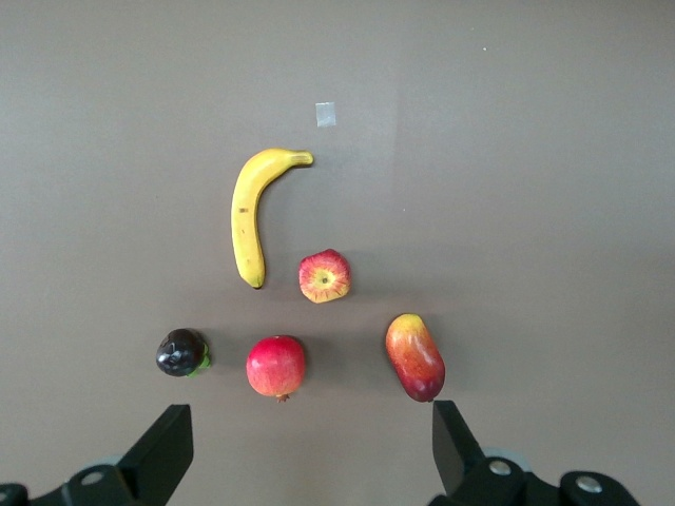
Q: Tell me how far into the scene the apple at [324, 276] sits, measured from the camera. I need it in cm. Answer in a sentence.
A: The apple at [324, 276] appears at a camera distance of 50.2 cm.
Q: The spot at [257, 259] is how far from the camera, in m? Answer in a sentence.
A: The distance between the lens and the spot at [257, 259] is 0.532 m.
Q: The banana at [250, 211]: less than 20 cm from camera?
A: no
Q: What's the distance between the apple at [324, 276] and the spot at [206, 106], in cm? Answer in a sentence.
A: The spot at [206, 106] lies at a distance from the apple at [324, 276] of about 27.0 cm.
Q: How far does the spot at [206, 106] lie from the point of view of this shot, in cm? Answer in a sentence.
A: In this image, the depth of the spot at [206, 106] is roughly 52.9 cm.
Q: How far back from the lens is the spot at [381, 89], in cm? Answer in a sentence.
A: In this image, the depth of the spot at [381, 89] is roughly 52.0 cm.
